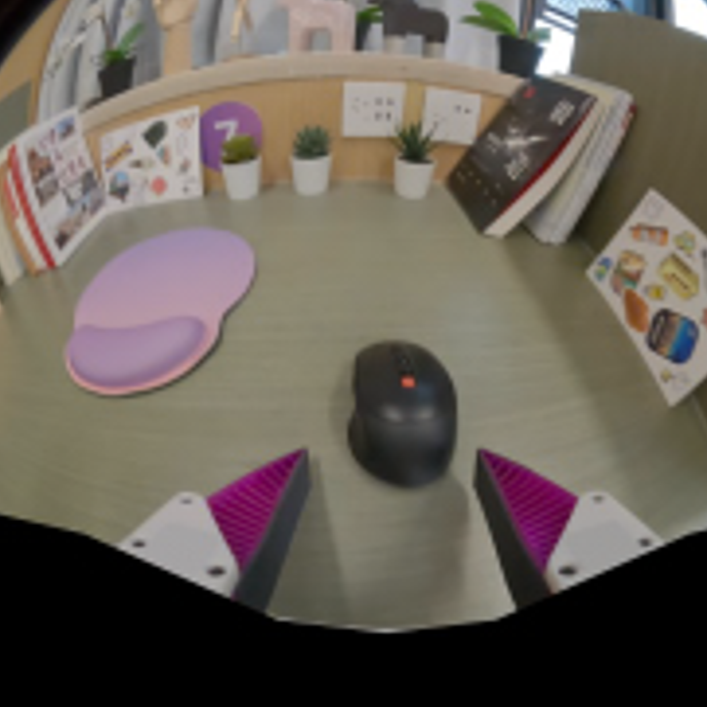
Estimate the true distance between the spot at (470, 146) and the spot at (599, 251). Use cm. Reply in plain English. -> Straight-line distance, the spot at (470, 146) to the spot at (599, 251): 26.1 cm.
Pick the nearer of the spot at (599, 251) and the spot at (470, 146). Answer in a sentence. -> Depth-wise, of the spot at (599, 251) and the spot at (470, 146), the nearer is the spot at (599, 251).
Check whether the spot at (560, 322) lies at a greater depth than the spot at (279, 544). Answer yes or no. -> yes
